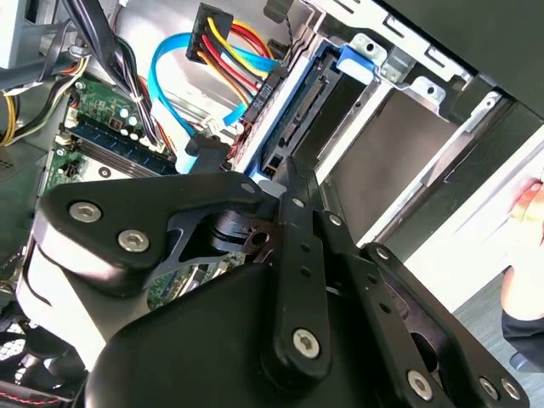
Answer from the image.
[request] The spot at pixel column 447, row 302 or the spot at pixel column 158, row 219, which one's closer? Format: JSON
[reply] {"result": "spot at pixel column 158, row 219"}
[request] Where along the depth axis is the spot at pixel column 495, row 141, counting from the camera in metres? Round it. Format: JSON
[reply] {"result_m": 0.15}
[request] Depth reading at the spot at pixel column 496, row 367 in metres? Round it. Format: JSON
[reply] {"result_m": 0.09}
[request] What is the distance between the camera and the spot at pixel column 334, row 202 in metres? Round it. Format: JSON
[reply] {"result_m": 0.30}
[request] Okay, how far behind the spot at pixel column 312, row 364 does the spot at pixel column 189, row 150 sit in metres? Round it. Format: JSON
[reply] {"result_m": 0.06}
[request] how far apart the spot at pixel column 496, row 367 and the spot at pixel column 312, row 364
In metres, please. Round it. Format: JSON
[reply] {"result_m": 0.06}
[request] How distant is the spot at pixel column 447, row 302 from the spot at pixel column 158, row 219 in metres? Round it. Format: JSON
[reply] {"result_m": 0.47}
